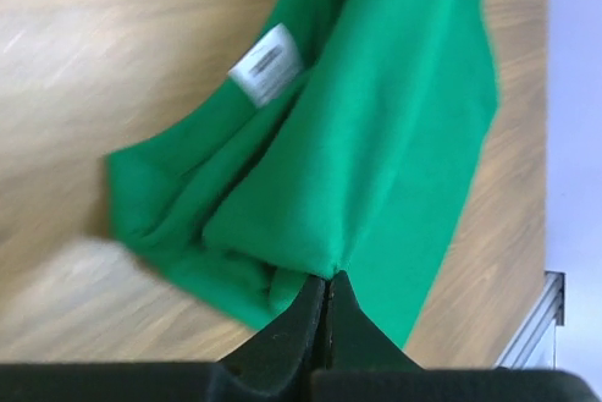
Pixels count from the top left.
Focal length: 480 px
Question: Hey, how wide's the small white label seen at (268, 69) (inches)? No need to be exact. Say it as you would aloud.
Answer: One inch

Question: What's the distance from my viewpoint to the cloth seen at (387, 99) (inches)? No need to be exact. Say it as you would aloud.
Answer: Ten inches

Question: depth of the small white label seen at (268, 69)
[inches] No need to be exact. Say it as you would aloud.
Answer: Nine inches

